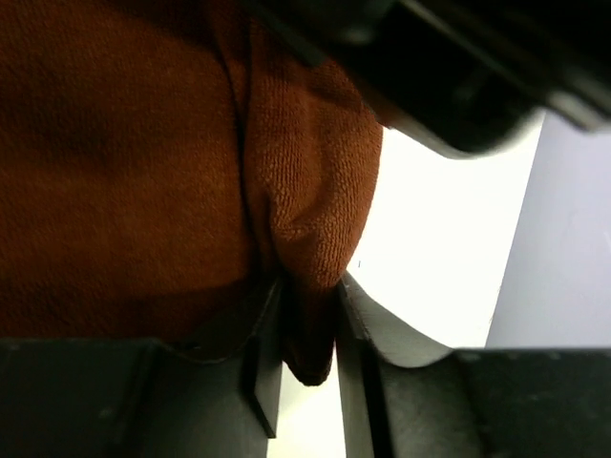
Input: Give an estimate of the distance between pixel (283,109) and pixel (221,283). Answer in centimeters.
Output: 6.0 cm
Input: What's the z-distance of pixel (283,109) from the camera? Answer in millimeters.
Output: 115 mm
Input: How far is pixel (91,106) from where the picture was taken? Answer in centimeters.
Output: 9.3 cm
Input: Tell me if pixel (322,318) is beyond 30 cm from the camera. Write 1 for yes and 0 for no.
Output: 0
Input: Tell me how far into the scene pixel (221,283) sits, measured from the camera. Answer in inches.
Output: 5.0 in
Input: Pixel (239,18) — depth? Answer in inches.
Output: 4.4 in
